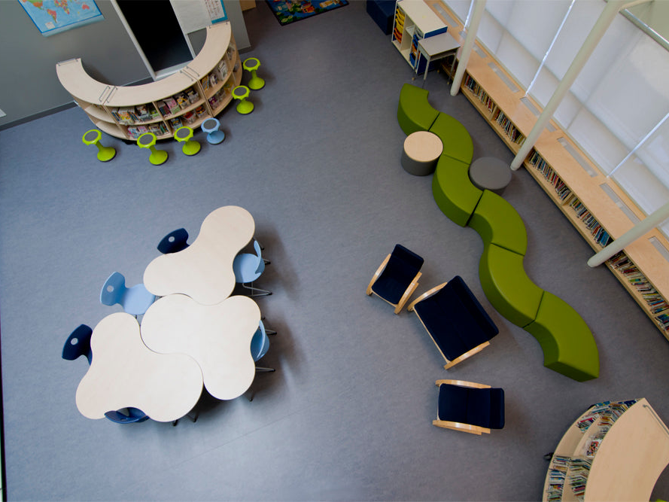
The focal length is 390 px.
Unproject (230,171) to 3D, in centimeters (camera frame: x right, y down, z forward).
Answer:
(-152, -117, 569)

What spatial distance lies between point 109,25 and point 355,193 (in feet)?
14.0

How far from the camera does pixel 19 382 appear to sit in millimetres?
4354

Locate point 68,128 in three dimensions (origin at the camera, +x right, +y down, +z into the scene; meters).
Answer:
(-4.19, -1.93, 6.10)

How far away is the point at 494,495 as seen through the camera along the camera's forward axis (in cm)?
378

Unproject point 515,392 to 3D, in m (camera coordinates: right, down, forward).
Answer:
(1.96, 1.53, 4.21)

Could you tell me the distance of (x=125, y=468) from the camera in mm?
3982

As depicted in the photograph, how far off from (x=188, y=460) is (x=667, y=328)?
5.40 m

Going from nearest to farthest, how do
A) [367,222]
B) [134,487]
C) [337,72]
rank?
1. [134,487]
2. [367,222]
3. [337,72]

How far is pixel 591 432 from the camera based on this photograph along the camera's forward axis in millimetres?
3659

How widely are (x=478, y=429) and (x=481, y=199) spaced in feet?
8.77

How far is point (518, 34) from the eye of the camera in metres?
5.25

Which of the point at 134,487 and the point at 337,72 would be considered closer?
the point at 134,487

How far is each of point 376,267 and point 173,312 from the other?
241cm

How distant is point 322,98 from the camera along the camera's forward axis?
6.28 metres

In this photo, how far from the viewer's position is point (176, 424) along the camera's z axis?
164 inches

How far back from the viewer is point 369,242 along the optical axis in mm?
5062

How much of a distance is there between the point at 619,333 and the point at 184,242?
5178mm

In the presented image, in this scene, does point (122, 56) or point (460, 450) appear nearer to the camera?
point (460, 450)

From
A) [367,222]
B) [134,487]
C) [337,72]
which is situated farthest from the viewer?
[337,72]

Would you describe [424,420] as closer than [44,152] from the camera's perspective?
Yes

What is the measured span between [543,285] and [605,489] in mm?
2187

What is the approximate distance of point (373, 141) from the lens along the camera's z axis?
5.87m
